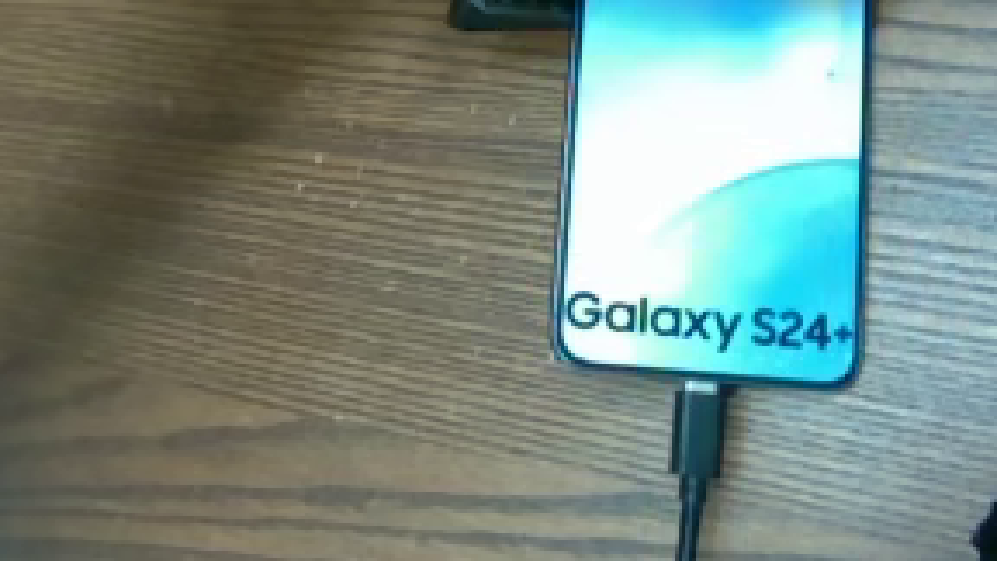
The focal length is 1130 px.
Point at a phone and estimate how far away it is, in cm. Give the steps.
Pixel: (718, 70)
Opposite edges: (568, 132), (862, 150)
Size in the image = sqrt((862 - 568)^2 + (150 - 132)^2) = 295 px
Actual size: about 7.4 cm
Distance from the camera = focal length * actual size / size in the image = 1130 * 7.4 / 295 = 28.3 cm
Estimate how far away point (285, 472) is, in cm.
34.2
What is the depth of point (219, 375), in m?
0.359
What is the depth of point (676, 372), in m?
0.287
